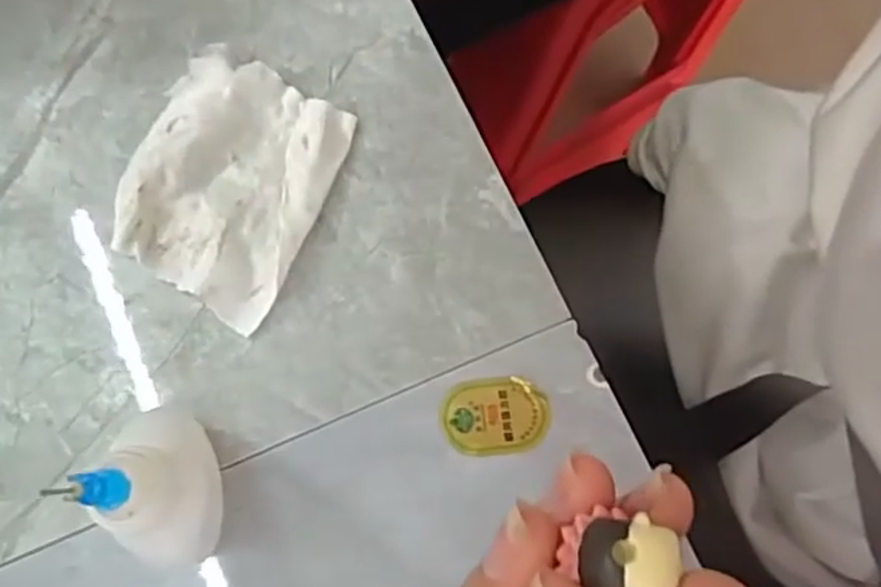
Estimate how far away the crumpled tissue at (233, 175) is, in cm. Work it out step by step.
Opposite edges: (278, 73), (158, 280)
Real span ≈ 6.3 cm
Span in the image = √((278 − 158)² + (280 − 73)²) = 239 px
Focal length ≈ 780 px
Distance = focal length × real span ÷ span in the image = 780 × 6.3 ÷ 239 = 20.6 cm
